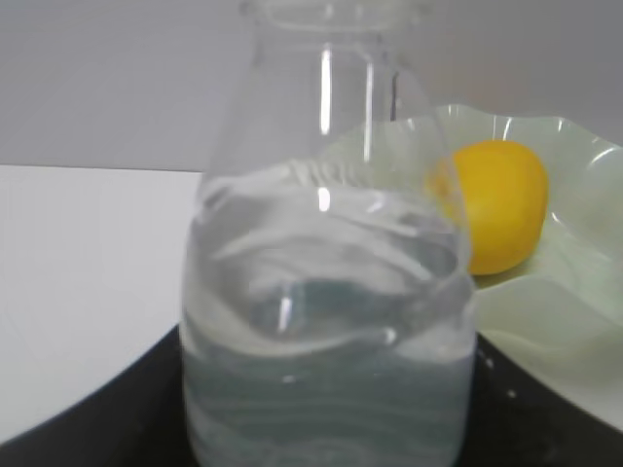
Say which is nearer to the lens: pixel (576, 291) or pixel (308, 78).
It's pixel (576, 291).
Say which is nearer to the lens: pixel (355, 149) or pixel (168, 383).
It's pixel (168, 383).
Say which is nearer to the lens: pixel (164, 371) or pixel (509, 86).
It's pixel (164, 371).
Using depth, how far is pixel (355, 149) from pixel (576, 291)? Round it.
Roughly 17 cm.
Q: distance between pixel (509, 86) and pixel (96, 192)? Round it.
roughly 30 cm
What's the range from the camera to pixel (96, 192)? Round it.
Its depth is about 34 cm.
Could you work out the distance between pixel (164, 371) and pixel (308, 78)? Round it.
Just about 29 cm.
